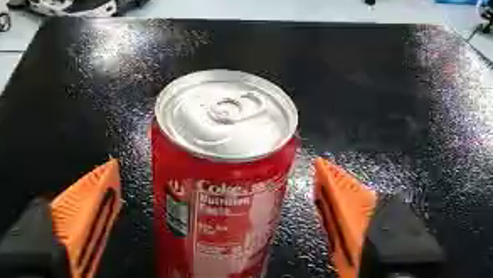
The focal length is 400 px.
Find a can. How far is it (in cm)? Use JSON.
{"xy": [224, 125], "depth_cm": 14.6}
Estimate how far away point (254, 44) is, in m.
0.41
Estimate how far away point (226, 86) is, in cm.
16.6
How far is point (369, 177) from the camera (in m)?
0.28
